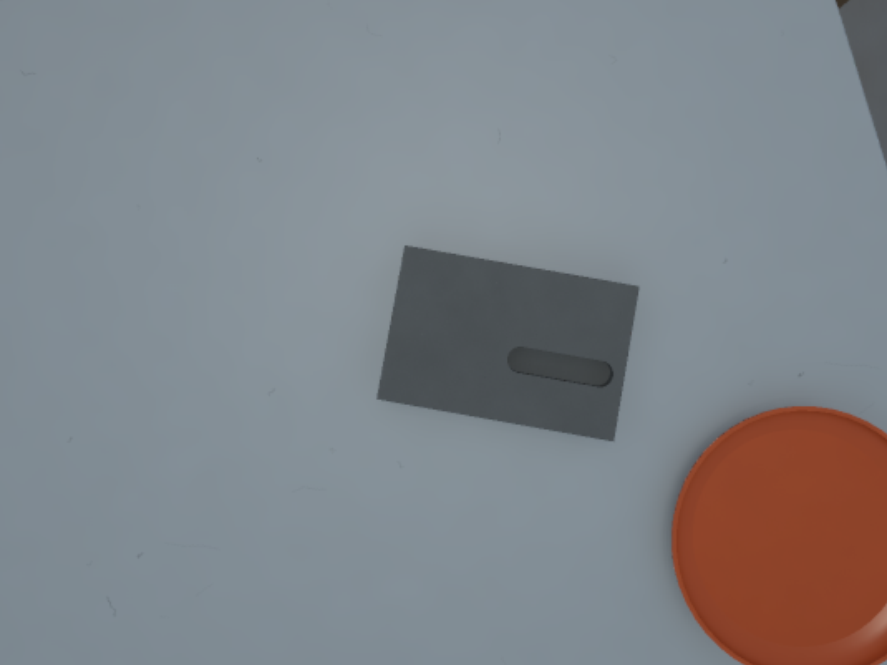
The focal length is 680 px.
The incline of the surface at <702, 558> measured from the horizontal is 2°.
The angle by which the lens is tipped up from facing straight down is 4°.
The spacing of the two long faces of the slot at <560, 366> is 13 mm.
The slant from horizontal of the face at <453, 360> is 0°.
